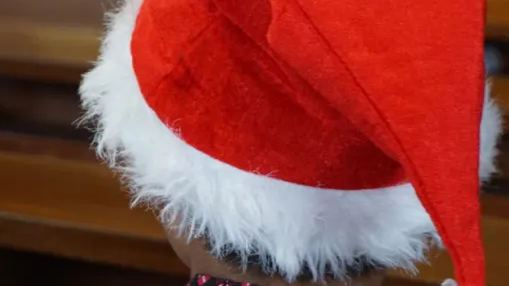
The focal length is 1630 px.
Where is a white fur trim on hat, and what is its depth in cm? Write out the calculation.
Location: (240, 193)
Edges: (81, 94), (414, 265)
Size in the image = √((414 - 81)² + (265 - 94)²) = 374 px
True size ≈ 24.5 cm
Depth = focal length × true size / size in the image = 1630 × 24.5 / 374 = 106.8 cm
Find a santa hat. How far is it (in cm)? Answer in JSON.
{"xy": [318, 88], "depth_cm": 97.5}
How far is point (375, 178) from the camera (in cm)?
105.3
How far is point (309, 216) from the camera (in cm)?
105.0
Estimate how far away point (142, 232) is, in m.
1.443
